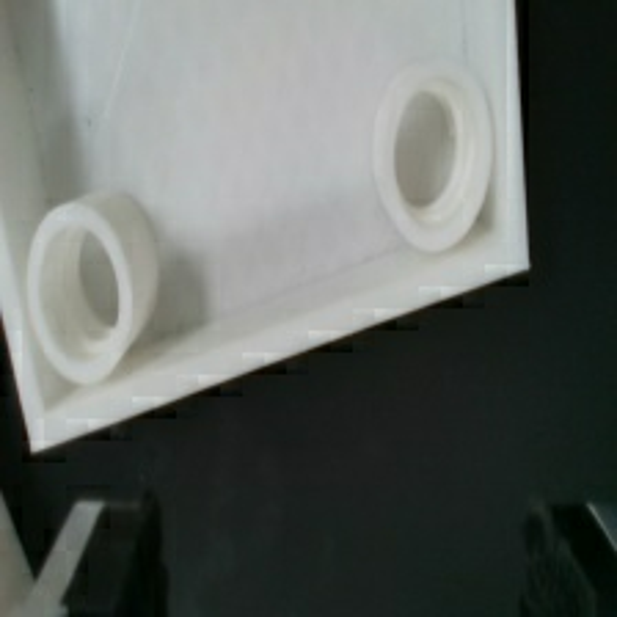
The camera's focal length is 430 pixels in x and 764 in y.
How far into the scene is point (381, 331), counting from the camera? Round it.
Around 7 in.

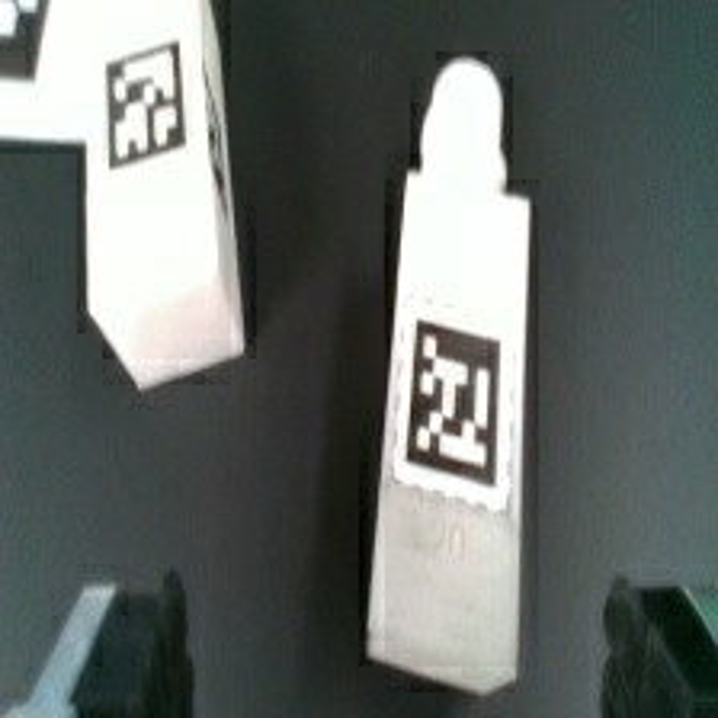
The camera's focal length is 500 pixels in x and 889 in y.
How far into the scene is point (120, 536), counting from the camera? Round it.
Around 5 in.

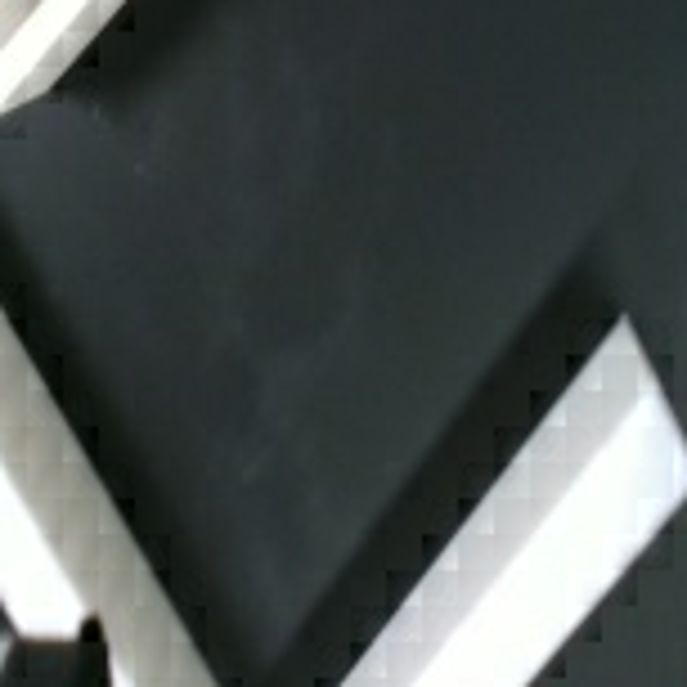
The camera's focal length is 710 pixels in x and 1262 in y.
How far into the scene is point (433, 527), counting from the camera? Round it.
Around 9 in.

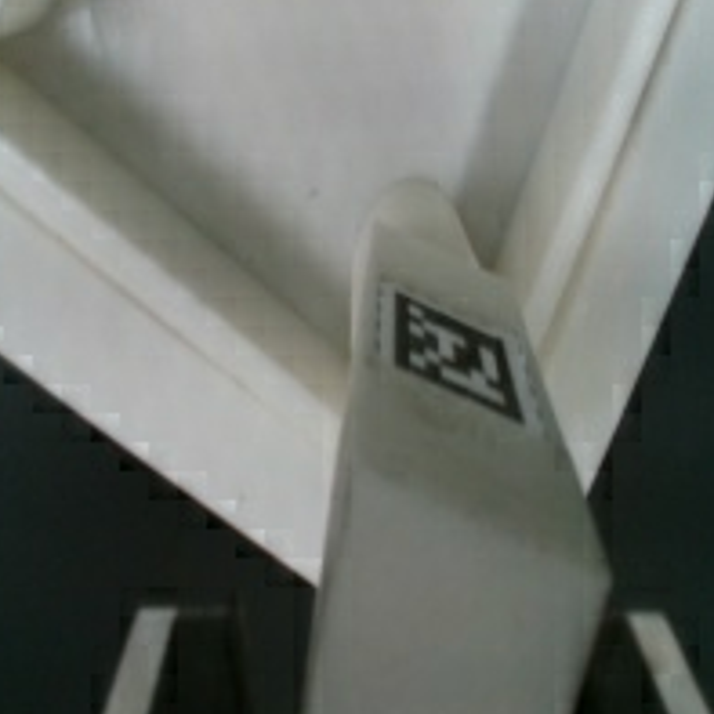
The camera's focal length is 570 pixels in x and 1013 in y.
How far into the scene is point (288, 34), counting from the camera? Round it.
Around 6 in.

